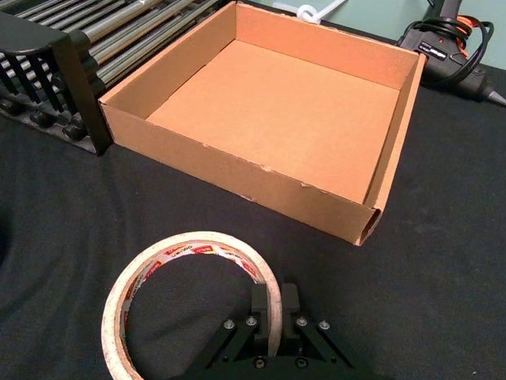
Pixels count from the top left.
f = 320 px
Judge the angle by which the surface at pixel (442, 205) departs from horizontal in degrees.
0

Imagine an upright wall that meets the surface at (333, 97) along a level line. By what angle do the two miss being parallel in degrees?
90

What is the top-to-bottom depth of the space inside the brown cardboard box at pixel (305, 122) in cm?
3.7

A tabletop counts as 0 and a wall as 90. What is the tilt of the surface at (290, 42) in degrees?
87

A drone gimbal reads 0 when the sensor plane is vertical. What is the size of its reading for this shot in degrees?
51

